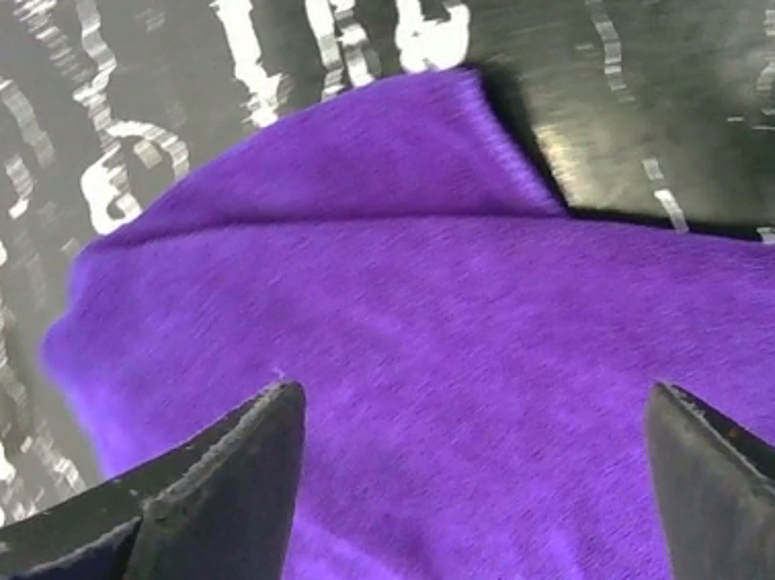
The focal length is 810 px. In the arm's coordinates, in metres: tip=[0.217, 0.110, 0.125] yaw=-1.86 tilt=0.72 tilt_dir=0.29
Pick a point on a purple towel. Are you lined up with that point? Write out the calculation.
Purple towel: at (376, 255)
Going straight down, the gripper lands at: (637, 267)
Error right in the image ≈ -0.087 m
Error up in the image ≈ -0.001 m
Image right, in the arm's axes = (cos(yaw), sin(yaw)) = (cos(-1.86), sin(-1.86)) = (-0.285, -0.958)
Image up, in the arm's axes = (-sin(yaw), cos(yaw)) = (0.958, -0.285)
Move = error right × image right + error up × image up = -0.087 × (-0.285, -0.958) + (-0.001) × (0.958, -0.285) = (0.024, 0.084) m
Target = tip + move = (0.217, 0.110) + (0.024, 0.084) = (0.241, 0.194) m
Length of the move = √(0.024² + 0.084²) = 0.087 m
Lined up (within 0.02 m)? 0.087 ≥ 0.02, so no
